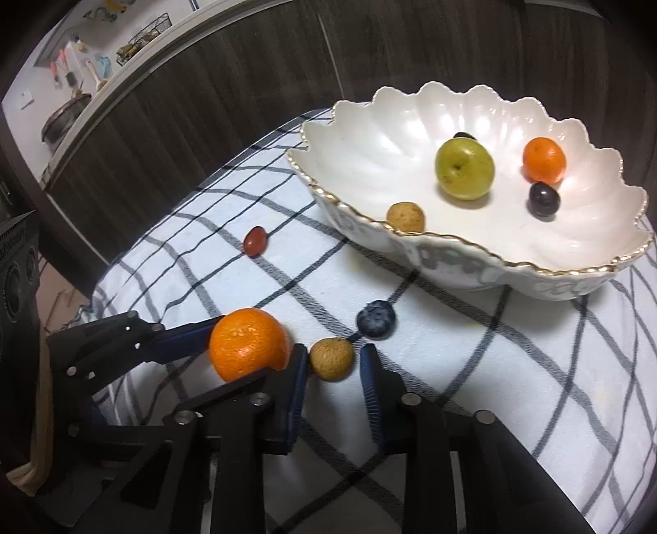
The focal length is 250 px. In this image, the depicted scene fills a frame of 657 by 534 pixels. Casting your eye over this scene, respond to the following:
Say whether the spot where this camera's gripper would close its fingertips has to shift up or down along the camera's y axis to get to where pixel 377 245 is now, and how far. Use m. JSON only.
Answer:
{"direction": "up", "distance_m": 0.055}

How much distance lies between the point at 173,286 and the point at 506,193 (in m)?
0.310

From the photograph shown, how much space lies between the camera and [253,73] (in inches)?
14.73

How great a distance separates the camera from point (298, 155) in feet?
0.510

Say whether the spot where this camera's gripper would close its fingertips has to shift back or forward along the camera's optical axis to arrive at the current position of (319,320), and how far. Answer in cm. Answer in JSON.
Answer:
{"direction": "forward", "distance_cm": 2.2}

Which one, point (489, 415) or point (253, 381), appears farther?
point (253, 381)

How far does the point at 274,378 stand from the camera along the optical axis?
0.092 meters

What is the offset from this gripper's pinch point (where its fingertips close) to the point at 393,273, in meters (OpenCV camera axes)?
(0.039, -0.043, 0.030)

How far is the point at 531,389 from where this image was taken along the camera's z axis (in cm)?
9.1

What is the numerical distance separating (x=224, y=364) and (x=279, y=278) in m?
0.081

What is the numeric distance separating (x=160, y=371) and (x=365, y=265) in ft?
0.565

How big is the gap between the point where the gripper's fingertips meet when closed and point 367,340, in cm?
2.1

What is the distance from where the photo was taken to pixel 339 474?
0.313 feet

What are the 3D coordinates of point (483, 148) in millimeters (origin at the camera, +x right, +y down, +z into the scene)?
(107, -95, 136)

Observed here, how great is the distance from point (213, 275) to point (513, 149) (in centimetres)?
32.1

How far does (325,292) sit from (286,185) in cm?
15.1

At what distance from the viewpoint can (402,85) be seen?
397 mm

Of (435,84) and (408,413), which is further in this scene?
(435,84)

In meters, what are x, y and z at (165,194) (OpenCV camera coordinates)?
(-0.506, -0.271, 0.614)

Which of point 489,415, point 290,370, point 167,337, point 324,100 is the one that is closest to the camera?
point 489,415

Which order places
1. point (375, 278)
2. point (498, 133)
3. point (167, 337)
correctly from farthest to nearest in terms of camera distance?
point (498, 133)
point (375, 278)
point (167, 337)

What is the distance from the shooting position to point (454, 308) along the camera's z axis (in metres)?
0.133

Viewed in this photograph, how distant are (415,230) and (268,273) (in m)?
0.108

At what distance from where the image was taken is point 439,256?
8.3 cm

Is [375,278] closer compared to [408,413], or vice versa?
[408,413]

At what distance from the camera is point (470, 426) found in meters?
0.062

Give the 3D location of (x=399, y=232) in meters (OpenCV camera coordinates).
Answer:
(0.026, -0.020, 0.094)
